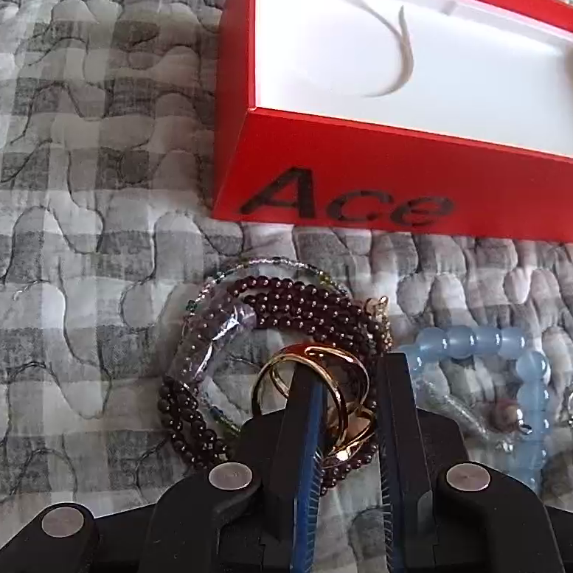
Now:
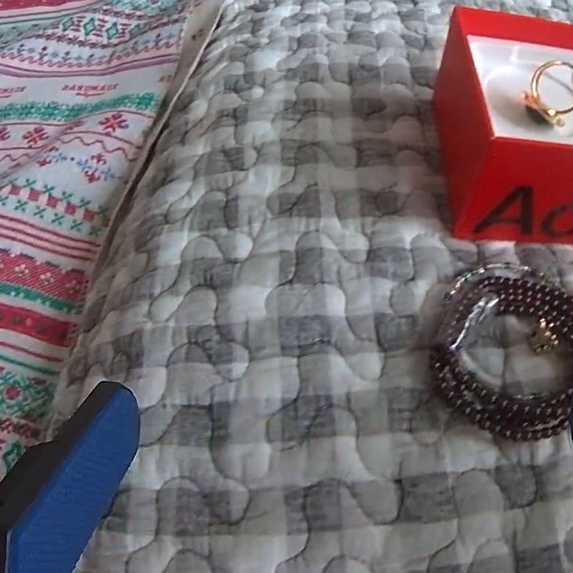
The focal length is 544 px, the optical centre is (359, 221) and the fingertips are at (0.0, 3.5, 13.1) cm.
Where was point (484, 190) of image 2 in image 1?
[246, 169]
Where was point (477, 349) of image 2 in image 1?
[227, 376]
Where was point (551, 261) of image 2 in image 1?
[339, 253]
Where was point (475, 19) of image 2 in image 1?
out of view
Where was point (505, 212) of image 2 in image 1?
[277, 194]
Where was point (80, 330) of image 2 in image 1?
out of view
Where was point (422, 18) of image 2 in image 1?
out of view
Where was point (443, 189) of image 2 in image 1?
[210, 149]
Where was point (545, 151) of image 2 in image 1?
[325, 129]
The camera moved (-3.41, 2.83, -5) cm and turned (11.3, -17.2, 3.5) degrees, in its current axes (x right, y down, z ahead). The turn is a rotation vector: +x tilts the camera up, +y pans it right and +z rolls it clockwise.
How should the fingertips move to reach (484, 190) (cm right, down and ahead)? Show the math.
In image 1: (246, 169)
Lens distortion: small
Without the rotation = (246, 169) rotated by (-11.3, 17.2, -3.5) degrees = (412, 279)
Shift in y = 279 − 190 = 89 px
Pixels from centre = 279 − 221 = 58 px
Depth = (focal length × move down − pixels from centre × move ahead) ÷ shift = (544 × 2.83 − 58 × (-5)) ÷ 89 = (1539.52 − (-290)) ÷ 89 = 1829.52 ÷ 89 = 20.6 cm
Right of the camera ≈ 4.9 cm
Down from the camera ≈ -1.2 cm
From the fingertips = (right, down, depth) − fingertips = (4.9, -1.2, 20.6) − (0.0, 3.5, 13.1) = (4.9, -4.7, 7.5) cm
Would the fingertips close on that exact spot? no
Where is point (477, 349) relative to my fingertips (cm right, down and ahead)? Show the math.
In image 1: (227, 376)
Lens distortion: small
Without the rotation = (227, 376) rotated by (-11.3, 17.2, -3.5) degrees = (403, 499)
Shift in y = 499 − 349 = 150 px
Pixels from centre = 499 − 221 = 278 px
Depth = (focal length × move down − pixels from centre × move ahead) ÷ shift = (544 × 2.83 − 278 × (-5)) ÷ 150 = (1539.52 − (-1390)) ÷ 150 = 2929.52 ÷ 150 = 19.5 cm
Right of the camera ≈ 4.4 cm
Down from the camera ≈ 4.8 cm
From the fingertips = (right, down, depth) − fingertips = (4.4, 4.8, 19.5) − (0.0, 3.5, 13.1) = (4.4, 1.3, 6.4) cm
Would the fingertips close on that exact spot? no
